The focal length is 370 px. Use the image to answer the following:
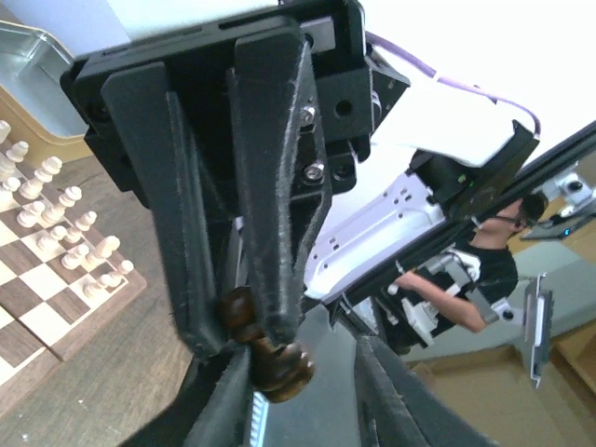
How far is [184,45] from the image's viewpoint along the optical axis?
0.103 m

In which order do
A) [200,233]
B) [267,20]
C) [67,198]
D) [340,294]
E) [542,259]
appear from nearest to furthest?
[200,233] → [267,20] → [67,198] → [340,294] → [542,259]

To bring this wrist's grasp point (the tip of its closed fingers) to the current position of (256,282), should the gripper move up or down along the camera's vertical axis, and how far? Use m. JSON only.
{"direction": "up", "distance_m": 0.023}

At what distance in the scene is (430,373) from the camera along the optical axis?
3502 millimetres

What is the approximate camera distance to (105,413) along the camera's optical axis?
12.95 inches

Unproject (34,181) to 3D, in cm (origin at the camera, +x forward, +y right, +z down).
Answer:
(37.0, -27.3, -4.7)

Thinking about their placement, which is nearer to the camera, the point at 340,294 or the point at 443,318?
the point at 340,294

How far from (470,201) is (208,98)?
1.177ft

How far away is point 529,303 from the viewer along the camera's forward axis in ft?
2.229

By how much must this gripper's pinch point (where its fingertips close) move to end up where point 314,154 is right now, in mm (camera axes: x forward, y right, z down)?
(26, 4, -59)

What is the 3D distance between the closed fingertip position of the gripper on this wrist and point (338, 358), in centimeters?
72.3

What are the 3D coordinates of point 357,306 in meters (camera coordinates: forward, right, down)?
(1.077, 0.163, 0.236)

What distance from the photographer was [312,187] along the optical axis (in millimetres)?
121

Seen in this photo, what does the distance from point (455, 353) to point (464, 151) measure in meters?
3.736

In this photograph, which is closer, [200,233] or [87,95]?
[200,233]

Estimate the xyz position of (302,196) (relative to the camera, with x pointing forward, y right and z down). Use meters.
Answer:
(0.120, 0.000, -0.010)

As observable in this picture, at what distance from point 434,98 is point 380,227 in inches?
7.32

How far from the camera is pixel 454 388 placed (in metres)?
3.260

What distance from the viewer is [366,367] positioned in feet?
0.242

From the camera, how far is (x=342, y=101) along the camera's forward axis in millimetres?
133

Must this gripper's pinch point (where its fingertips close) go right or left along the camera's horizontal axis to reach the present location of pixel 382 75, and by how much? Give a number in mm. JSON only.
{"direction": "right", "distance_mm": 49}

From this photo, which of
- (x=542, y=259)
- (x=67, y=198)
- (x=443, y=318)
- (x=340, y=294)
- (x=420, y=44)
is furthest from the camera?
(x=542, y=259)

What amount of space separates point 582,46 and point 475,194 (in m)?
0.481

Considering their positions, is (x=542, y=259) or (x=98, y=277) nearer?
(x=98, y=277)

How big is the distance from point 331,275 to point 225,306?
0.386m

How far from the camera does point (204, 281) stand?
0.077 metres
